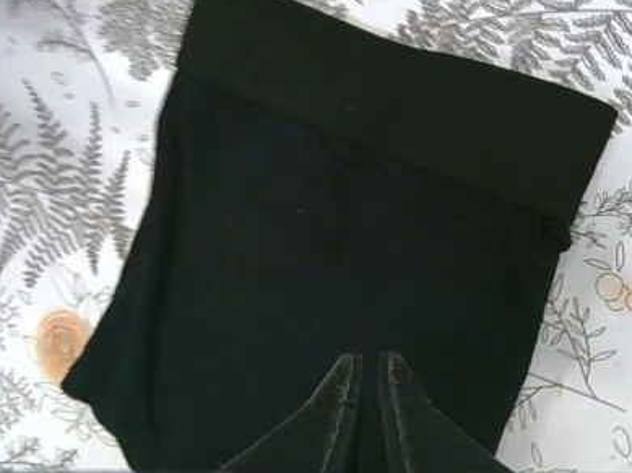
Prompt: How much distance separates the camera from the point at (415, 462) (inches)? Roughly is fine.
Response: 3 in

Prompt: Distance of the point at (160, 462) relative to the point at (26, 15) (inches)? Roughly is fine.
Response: 8 in

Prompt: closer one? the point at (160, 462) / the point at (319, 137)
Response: the point at (319, 137)

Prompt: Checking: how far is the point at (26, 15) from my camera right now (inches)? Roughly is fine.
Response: 12 in

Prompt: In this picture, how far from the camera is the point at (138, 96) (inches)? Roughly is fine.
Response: 11 in

